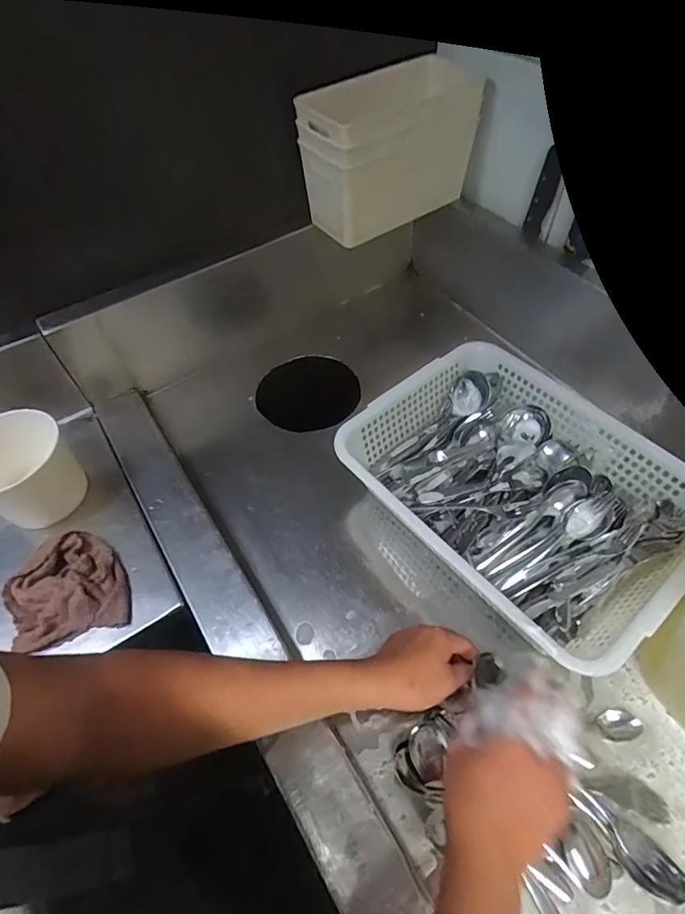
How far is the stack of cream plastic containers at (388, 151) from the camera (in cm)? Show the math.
Opposite edges: (388, 66), (388, 233)
Actual size ≈ 26.3 cm
Apparent size = 233 - 66 = 167 px
Focal length ≈ 470 px
Depth = focal length * actual size / apparent size = 470 * 26.3 / 167 = 74.0 cm
